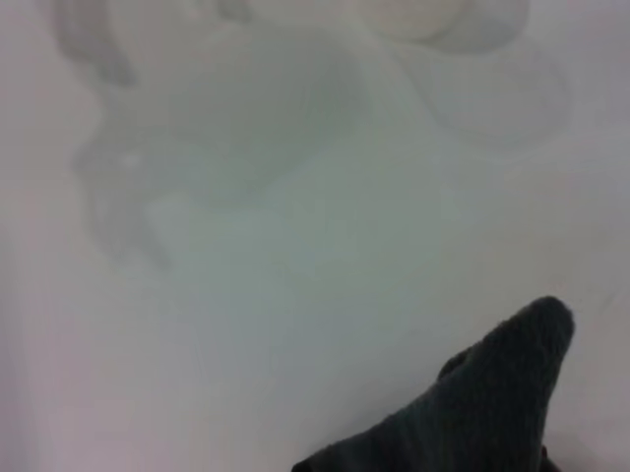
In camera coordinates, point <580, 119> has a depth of 27.2 centimeters.
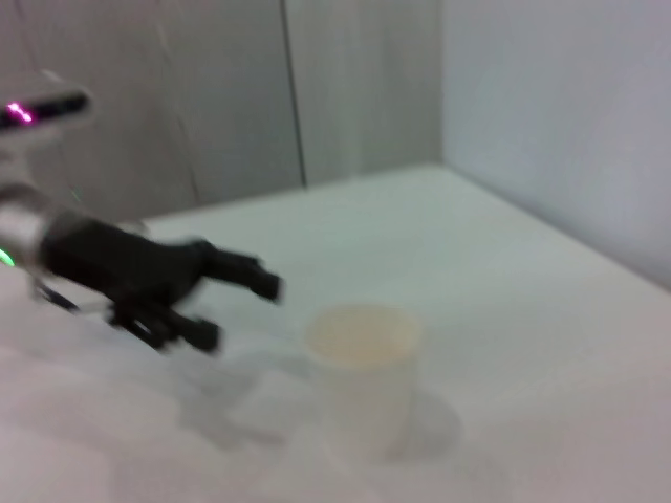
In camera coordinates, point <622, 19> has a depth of 57.7 centimeters.
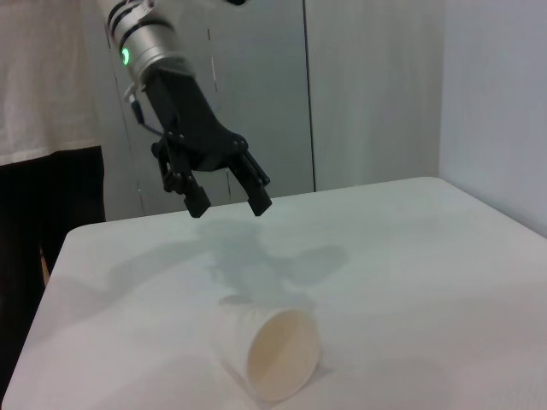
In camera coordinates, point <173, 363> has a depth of 49.4 centimeters.
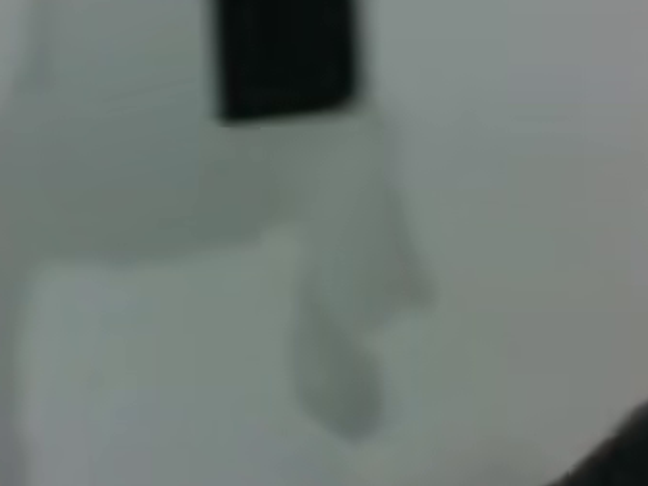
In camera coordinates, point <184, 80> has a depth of 24.1 centimeters.
